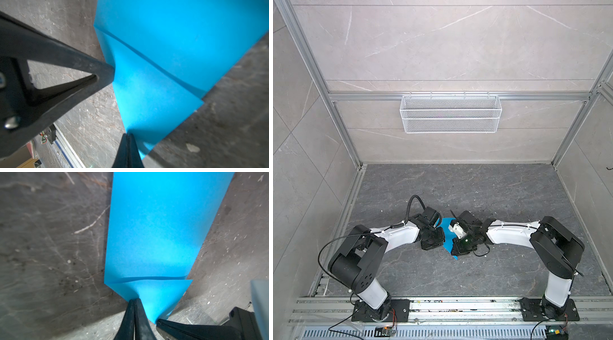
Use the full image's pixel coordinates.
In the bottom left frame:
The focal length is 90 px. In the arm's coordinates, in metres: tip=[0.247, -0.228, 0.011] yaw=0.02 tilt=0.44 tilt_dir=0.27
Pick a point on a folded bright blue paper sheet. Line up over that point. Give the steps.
Folded bright blue paper sheet: at (152, 230)
Going straight down, the gripper lands at: (132, 303)
Error right in the picture ≈ 0.017 m
Error up in the picture ≈ 0.070 m
Picture right, in the arm's axes = (cos(yaw), sin(yaw)) = (cos(0.02), sin(0.02)) = (1.000, 0.020)
Picture up, in the arm's axes = (-sin(yaw), cos(yaw)) = (-0.020, 1.000)
Move = error right * picture right + error up * picture up = 0.017 * (1.000, 0.020) + 0.070 * (-0.020, 1.000) = (0.016, 0.070) m
New position = tip + move = (0.247, -0.228) + (0.016, 0.070) = (0.263, -0.158) m
Distance to move = sqrt(0.016^2 + 0.070^2) = 0.072 m
Lined up already (within 0.02 m)? 0.072 >= 0.02, so no
